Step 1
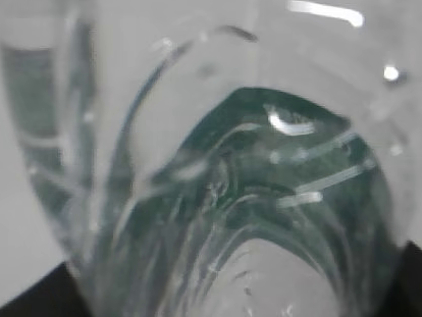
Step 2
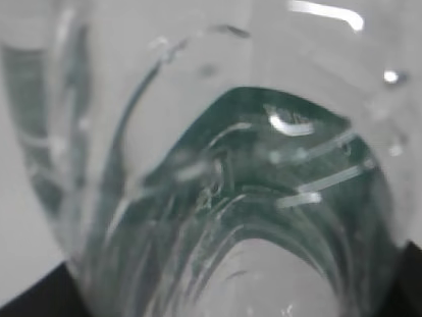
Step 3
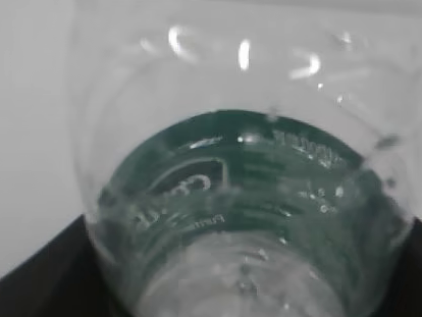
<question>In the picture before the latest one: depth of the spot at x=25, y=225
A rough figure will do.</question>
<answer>16 inches</answer>
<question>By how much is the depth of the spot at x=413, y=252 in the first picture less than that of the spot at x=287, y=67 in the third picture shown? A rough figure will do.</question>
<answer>9 inches</answer>
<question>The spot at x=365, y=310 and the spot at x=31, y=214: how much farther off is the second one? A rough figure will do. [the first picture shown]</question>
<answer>12 inches</answer>
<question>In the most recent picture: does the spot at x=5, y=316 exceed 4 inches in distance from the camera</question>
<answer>no</answer>
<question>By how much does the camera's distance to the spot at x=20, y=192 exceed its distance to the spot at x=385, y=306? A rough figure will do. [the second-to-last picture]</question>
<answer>11 inches</answer>
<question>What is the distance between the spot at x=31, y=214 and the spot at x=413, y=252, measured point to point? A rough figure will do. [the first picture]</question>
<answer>14 inches</answer>
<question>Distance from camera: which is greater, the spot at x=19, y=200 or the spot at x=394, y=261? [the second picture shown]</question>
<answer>the spot at x=19, y=200</answer>
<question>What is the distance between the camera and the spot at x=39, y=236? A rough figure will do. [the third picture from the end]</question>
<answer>16 inches</answer>
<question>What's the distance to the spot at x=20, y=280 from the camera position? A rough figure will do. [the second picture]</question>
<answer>16 inches</answer>
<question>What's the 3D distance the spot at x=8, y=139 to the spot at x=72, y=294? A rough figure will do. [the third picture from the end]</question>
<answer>11 inches</answer>
